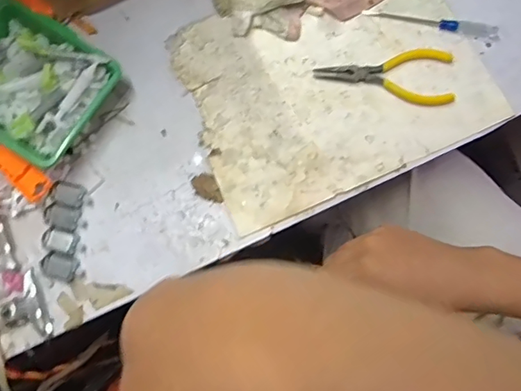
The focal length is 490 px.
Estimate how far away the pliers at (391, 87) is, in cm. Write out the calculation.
Edges: (312, 71), (455, 99)
Physical span across the line of sight ≈ 13.9 cm
Span in pixels = sqrt((455 - 312)^2 + (99 - 71)^2) = 146 px
Depth = focal length * physical span / span in pixels = 490 * 13.9 / 146 = 46.7 cm
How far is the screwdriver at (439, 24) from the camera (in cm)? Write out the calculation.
Edges: (363, 14), (496, 33)
Physical span across the line of sight ≈ 13.3 cm
Span in pixels = sqrt((496 - 363)^2 + (33 - 14)^2) = 134 px
Depth = focal length * physical span / span in pixels = 490 * 13.3 / 134 = 48.6 cm
